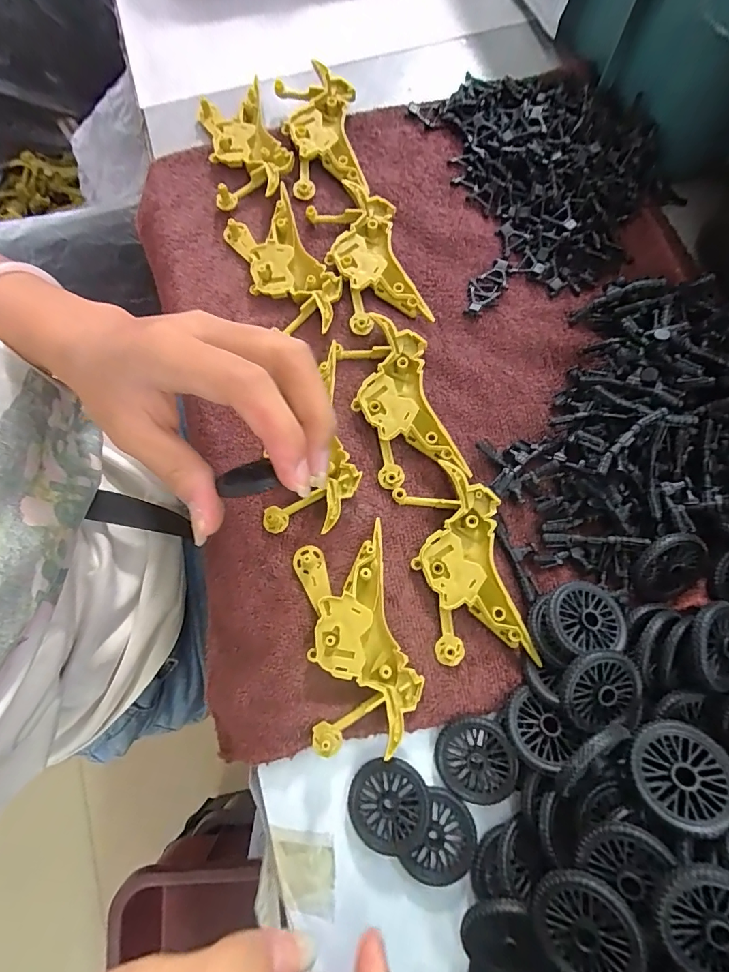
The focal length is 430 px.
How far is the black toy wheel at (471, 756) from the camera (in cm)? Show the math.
Endpoints: (477, 717), (478, 805)
Real size ≈ 4.2 cm
Size in the image = √((478 - 477)² + (805 - 717)²) = 88 px
Depth = focal length × real size / size in the image = 430 × 4.2 / 88 = 20.5 cm
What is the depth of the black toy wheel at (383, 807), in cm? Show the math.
Endpoints: (394, 757), (394, 857)
Real size ≈ 4.7 cm
Size in the image = 857 - 757 = 100 px
Depth = focal length × real size / size in the image = 430 × 4.7 / 100 = 20.2 cm
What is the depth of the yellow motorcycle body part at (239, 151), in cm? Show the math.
Endpoints: (200, 99), (238, 202)
Real size ≈ 7.5 cm
Size in the image = √((238 - 200)² + (202 - 99)²) = 110 px
Depth = focal length × real size / size in the image = 430 × 7.5 / 110 = 29.3 cm
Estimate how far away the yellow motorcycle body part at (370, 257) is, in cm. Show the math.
Endpoints: (349, 180), (404, 314)
Real size ≈ 9.1 cm
Size in the image = √((404 - 349)² + (314 - 180)²) = 145 px
Depth = focal length × real size / size in the image = 430 × 9.1 / 145 = 27.0 cm
